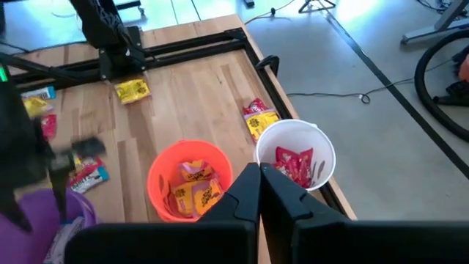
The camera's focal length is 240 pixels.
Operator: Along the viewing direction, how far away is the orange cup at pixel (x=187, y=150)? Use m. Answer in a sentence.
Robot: The camera sees the orange cup at pixel (x=187, y=150) at a depth of 0.460 meters.
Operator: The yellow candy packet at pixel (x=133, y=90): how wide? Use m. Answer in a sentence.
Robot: The estimated width of the yellow candy packet at pixel (x=133, y=90) is 0.080 meters.
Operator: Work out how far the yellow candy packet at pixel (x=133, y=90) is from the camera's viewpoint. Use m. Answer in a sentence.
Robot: The scene depth at the yellow candy packet at pixel (x=133, y=90) is 0.642 meters.
